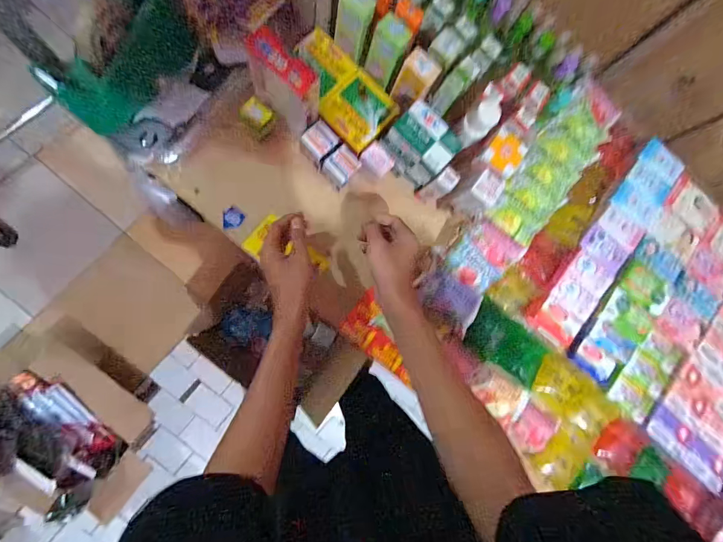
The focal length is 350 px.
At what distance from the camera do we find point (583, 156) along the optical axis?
583 mm

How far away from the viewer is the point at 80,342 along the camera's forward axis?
1142 mm

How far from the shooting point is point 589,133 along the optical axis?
59.2cm

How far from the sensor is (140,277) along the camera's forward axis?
4.159 feet

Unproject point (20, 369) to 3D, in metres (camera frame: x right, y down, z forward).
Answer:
(-0.992, 0.286, 1.032)

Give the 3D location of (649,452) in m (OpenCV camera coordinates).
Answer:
(0.485, 0.305, 0.597)

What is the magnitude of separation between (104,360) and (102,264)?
34.2cm

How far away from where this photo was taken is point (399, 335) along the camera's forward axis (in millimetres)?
418

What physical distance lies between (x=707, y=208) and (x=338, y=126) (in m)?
0.67

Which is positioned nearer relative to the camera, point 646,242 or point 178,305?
point 646,242

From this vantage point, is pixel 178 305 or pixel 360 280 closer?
pixel 360 280

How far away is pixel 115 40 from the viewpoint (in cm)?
45.2

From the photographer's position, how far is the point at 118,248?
126.2 centimetres

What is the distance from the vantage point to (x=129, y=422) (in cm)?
113.9

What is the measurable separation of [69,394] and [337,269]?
0.98 meters

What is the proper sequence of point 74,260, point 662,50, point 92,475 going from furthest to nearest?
1. point 74,260
2. point 92,475
3. point 662,50

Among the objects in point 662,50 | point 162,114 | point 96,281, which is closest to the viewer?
point 162,114

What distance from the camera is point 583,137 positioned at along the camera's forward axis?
588 millimetres

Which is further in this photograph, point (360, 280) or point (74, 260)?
point (74, 260)

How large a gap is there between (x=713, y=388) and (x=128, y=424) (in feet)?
4.88

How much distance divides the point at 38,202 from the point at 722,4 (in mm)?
1881

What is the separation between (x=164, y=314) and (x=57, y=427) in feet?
1.38

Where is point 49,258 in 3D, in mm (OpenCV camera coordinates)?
(-1177, -47, 1338)
